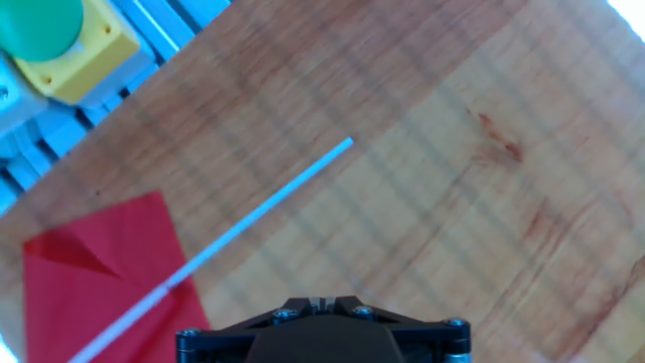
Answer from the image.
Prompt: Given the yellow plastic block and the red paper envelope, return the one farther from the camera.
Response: red paper envelope

